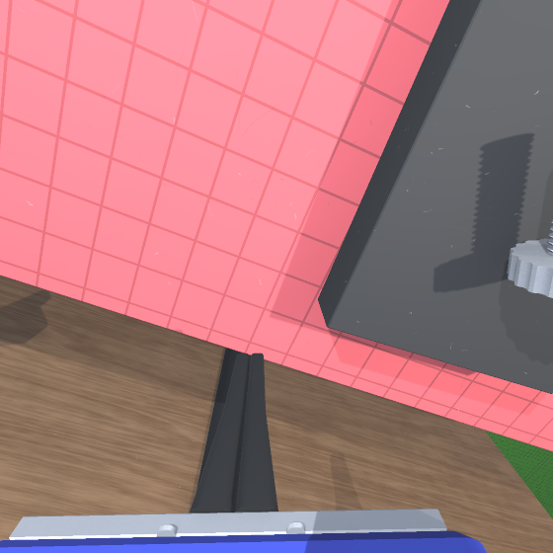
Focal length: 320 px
Pixel (x=33, y=476) appears at a camera distance of 40.6 centimetres.
Given pixel (x=19, y=314) and pixel (x=394, y=134), the farther one from the lens is pixel (x=19, y=314).
The estimated depth of the box at pixel (x=460, y=202) from the camera is 16.7 centimetres.
A straight line from pixel (x=339, y=470) to the box at pixel (x=460, y=202) would be 59.3 centimetres long.
In this photo, of pixel (x=360, y=319) and pixel (x=475, y=61), the more distant one is pixel (x=360, y=319).
Between pixel (x=339, y=470) and pixel (x=384, y=76), the one that comes first in depth is pixel (x=384, y=76).
